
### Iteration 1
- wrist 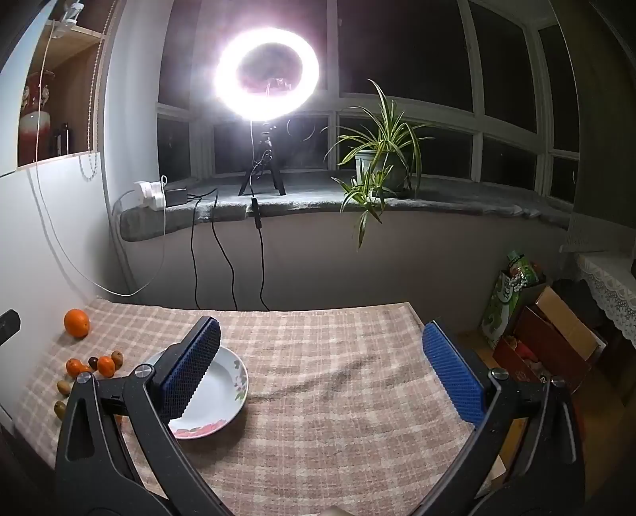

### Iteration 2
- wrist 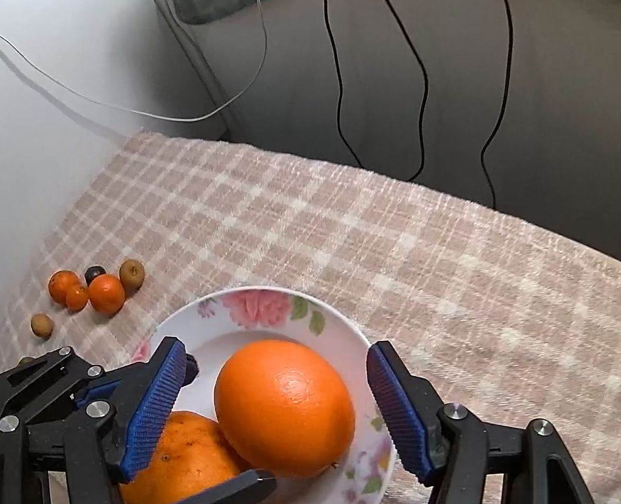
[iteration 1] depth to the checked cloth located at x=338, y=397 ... 0.293 metres.
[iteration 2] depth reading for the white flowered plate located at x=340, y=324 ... 0.180 metres.
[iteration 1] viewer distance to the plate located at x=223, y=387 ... 0.291 metres.
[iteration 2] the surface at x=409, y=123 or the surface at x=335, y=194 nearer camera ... The surface at x=335, y=194.
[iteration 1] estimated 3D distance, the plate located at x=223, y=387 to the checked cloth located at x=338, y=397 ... 0.164 metres.
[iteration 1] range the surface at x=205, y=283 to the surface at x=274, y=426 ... 0.454 metres.
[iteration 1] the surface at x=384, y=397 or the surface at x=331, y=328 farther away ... The surface at x=331, y=328.
